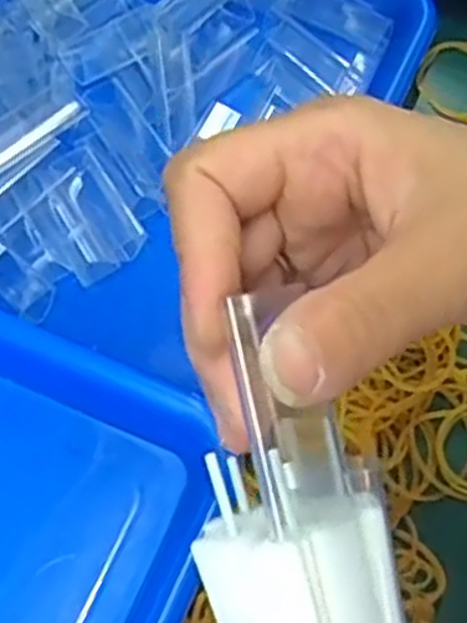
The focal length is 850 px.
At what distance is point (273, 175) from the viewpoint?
0.202 m

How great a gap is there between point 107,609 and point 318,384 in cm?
18.1

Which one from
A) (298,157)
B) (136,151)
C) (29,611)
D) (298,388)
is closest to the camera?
(298,388)

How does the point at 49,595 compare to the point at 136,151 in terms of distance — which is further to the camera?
the point at 136,151

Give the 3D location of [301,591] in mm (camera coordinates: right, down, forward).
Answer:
(15, 59, 185)

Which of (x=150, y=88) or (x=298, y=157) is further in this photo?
(x=150, y=88)

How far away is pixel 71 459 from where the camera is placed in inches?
13.37

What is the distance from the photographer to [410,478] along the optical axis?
1.100 ft

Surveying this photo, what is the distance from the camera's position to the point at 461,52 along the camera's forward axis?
41.9 centimetres

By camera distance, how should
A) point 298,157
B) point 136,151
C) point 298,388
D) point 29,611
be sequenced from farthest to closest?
point 136,151 → point 29,611 → point 298,157 → point 298,388

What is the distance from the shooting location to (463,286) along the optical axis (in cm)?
18.7

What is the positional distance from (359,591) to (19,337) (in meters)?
0.186

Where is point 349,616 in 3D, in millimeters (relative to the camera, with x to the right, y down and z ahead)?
(25, 65, 189)

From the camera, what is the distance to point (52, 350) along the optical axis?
329 millimetres

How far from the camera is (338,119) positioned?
0.203 metres

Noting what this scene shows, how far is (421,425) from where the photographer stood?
0.341m

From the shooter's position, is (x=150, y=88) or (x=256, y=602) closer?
(x=256, y=602)

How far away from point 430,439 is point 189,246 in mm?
183

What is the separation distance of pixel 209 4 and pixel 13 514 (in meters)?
0.264

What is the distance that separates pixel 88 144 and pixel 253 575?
247 millimetres

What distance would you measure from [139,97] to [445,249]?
0.239 meters

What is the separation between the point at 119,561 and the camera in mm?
326

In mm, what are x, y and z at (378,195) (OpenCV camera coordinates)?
(35, -28, 204)
